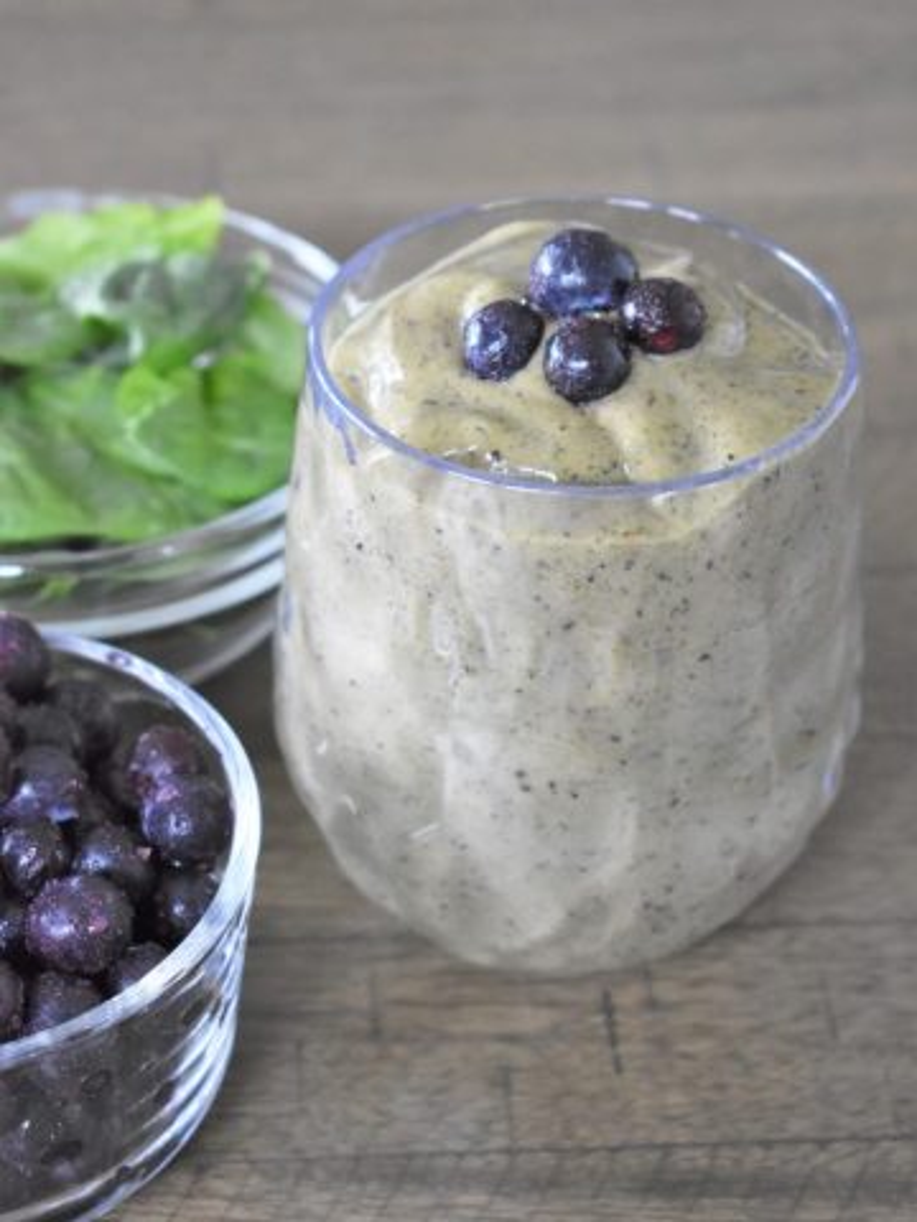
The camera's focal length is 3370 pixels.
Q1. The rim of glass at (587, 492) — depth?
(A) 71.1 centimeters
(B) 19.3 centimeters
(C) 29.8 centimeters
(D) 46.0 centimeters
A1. D

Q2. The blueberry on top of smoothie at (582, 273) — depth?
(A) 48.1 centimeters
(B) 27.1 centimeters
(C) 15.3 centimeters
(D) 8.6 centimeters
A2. A

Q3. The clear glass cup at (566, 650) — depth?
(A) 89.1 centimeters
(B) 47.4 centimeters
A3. B

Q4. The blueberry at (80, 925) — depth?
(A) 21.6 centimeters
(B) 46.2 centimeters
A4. B

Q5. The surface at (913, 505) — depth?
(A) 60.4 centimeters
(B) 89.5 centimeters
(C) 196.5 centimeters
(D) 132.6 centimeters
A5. A

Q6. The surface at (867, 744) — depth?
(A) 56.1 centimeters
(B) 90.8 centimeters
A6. A

